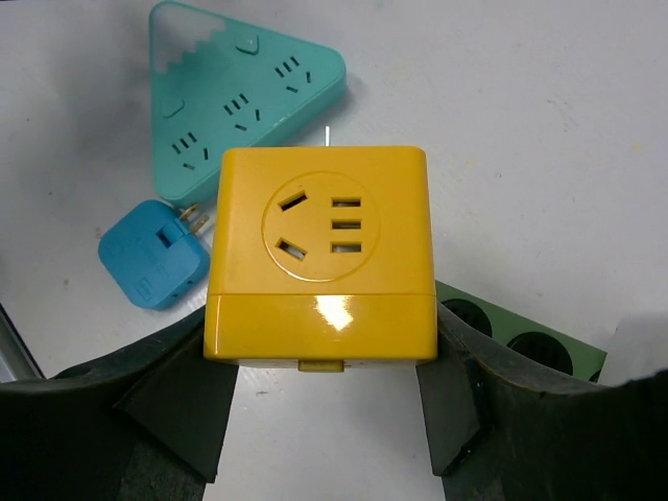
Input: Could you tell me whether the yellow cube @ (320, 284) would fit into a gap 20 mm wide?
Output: no
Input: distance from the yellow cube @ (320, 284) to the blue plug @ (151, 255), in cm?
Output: 20.5 cm
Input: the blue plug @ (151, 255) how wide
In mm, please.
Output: 56 mm
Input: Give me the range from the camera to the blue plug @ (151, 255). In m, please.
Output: 0.268 m
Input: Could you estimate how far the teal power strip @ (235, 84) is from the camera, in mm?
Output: 266 mm
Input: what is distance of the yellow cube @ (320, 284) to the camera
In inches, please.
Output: 4.0 in
